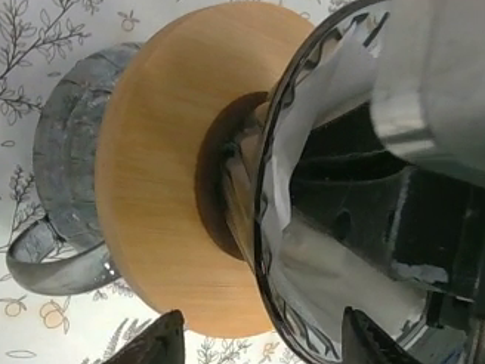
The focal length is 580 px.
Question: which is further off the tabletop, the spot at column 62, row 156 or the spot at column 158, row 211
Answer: spot at column 158, row 211

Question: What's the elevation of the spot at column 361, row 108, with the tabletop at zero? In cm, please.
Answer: 16.6

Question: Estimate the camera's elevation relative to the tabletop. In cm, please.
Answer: 26.9

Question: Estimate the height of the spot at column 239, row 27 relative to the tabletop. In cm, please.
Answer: 10.9

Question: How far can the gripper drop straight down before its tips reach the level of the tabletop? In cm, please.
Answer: 16.1

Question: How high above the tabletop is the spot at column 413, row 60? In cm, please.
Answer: 22.9

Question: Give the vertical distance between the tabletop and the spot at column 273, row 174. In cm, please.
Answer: 16.6

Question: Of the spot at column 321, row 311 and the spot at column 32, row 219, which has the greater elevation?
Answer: spot at column 321, row 311

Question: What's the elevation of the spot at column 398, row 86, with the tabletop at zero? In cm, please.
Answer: 22.7

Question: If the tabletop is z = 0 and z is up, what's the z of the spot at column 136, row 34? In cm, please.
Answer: 0.0

